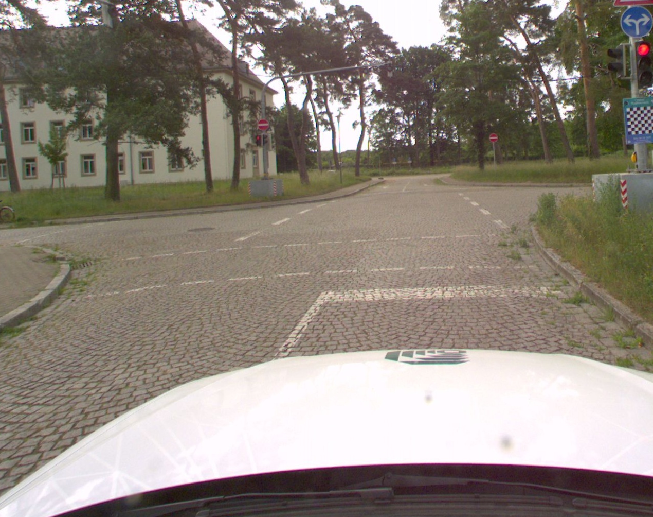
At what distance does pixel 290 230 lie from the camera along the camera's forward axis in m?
13.3

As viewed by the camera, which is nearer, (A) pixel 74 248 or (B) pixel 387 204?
(A) pixel 74 248

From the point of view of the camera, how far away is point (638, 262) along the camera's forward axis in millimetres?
4905

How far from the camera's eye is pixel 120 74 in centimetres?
2537

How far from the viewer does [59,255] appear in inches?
485

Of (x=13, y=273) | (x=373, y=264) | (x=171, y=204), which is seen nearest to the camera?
(x=373, y=264)

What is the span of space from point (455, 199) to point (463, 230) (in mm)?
9730

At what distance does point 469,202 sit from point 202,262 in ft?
36.2

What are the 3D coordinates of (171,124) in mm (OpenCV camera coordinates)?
(-6855, -6078, 23686)

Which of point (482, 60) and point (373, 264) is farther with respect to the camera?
point (482, 60)

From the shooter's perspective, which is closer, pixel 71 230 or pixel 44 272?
pixel 44 272

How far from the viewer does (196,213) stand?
73.5ft

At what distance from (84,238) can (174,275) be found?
26.6ft

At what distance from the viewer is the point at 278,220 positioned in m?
16.2

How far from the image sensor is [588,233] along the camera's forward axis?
6.73 metres

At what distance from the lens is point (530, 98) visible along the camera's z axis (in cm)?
6466

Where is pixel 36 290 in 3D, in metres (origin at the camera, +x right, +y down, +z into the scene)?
(-4.15, 0.36, 8.52)

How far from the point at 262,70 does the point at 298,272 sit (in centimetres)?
2163

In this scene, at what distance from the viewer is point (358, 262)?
8.01 m

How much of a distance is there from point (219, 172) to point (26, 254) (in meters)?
40.0

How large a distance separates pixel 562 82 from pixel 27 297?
94.0ft

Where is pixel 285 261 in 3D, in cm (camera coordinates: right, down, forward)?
(-61, 1, 886)

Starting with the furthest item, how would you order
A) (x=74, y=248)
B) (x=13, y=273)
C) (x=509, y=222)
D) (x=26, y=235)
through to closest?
(x=26, y=235)
(x=74, y=248)
(x=509, y=222)
(x=13, y=273)
